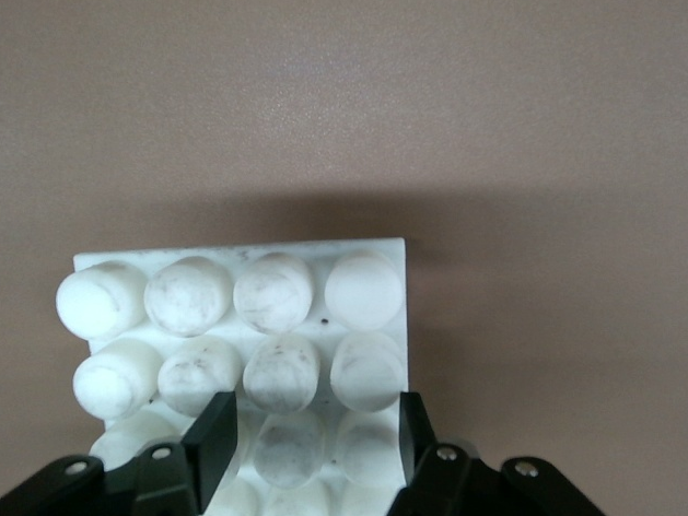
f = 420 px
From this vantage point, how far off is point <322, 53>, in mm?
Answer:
Roughly 150mm.
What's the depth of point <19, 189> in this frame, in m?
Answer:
Roughly 0.164m.
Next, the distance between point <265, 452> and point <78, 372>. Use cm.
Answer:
Roughly 7.3cm.
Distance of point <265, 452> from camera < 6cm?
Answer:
No.
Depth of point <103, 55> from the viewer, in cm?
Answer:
Roughly 15.3cm.
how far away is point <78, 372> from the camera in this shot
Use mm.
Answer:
Roughly 151mm.
